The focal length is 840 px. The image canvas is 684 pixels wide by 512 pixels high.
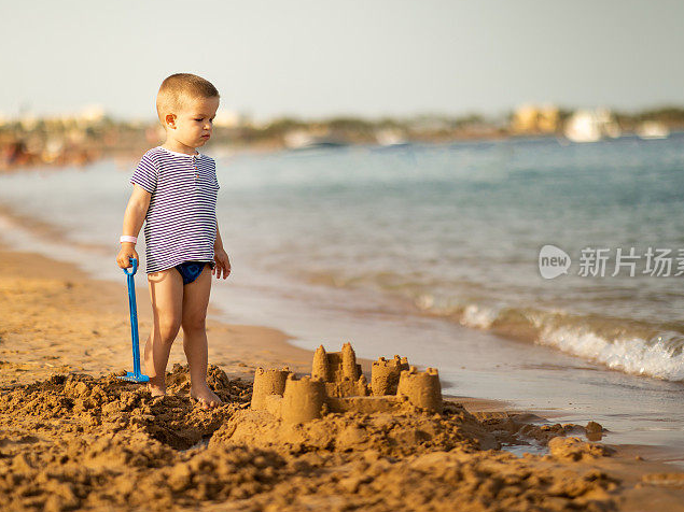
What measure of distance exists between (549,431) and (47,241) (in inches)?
475

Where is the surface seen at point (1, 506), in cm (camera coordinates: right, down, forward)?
(-111, 82, 275)

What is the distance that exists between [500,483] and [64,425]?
78.3 inches

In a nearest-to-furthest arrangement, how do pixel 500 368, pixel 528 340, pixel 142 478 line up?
pixel 142 478 < pixel 500 368 < pixel 528 340

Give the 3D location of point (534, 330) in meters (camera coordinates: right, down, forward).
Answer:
(1.57, 0.61, 6.85)

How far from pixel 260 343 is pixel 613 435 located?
2981 millimetres

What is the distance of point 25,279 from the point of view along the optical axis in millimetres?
9026

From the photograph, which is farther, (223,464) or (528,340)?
(528,340)

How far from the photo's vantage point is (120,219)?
19.2m

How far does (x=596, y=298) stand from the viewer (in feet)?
25.7

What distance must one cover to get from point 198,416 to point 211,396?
35cm

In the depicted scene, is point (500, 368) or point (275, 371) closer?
point (275, 371)

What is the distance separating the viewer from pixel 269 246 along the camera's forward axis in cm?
1324

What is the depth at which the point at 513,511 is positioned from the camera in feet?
8.78

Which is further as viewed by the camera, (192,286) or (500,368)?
(500,368)

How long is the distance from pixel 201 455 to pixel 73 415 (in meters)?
1.11

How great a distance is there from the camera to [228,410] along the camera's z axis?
4045 mm

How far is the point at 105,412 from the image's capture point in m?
3.90

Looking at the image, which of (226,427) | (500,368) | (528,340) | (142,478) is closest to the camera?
(142,478)

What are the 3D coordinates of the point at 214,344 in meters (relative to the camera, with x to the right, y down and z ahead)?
(-0.92, 0.64, 6.11)

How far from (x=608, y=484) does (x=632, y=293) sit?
538 centimetres

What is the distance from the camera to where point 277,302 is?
8.27 metres

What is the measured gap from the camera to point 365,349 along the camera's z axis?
6.08 meters
